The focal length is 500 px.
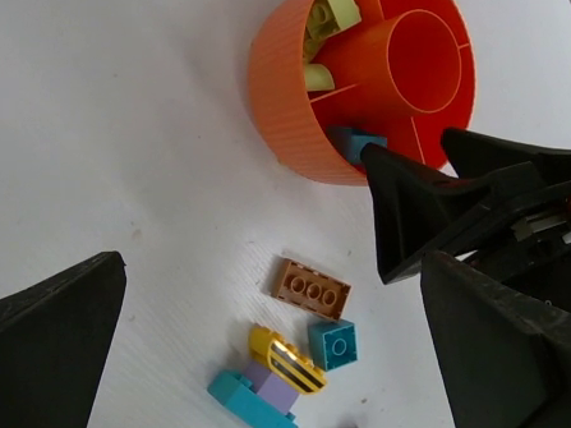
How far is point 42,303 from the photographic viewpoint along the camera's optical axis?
104 millimetres

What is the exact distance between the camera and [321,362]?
0.390m

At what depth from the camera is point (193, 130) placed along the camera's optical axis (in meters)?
0.349

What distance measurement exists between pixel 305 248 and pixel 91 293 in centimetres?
27.8

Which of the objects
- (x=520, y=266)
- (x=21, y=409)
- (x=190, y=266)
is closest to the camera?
(x=21, y=409)

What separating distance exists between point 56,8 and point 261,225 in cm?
19.6

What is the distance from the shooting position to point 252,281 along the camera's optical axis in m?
0.377

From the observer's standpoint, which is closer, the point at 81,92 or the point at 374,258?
the point at 81,92

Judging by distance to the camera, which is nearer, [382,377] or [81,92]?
[81,92]

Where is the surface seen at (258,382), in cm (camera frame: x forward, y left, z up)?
(35.5, 1.9, -11.9)

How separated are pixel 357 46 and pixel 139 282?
0.680 feet

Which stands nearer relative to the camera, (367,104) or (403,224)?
(403,224)

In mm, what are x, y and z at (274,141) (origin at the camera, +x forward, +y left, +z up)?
(338, 8, 49)

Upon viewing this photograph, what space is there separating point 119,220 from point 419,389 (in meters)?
0.317

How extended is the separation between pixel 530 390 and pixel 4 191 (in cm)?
29.7

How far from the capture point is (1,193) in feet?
0.958

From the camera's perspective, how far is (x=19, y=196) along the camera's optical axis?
29.7 cm

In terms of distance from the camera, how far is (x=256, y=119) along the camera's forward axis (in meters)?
0.344

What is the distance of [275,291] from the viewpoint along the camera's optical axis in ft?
1.243

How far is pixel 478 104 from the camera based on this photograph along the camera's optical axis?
493mm

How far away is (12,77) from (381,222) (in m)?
0.230

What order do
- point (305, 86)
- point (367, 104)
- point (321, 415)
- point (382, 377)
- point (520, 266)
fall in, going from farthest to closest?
point (382, 377)
point (321, 415)
point (367, 104)
point (305, 86)
point (520, 266)

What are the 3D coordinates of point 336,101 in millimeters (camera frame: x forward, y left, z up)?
(326, -33, 73)
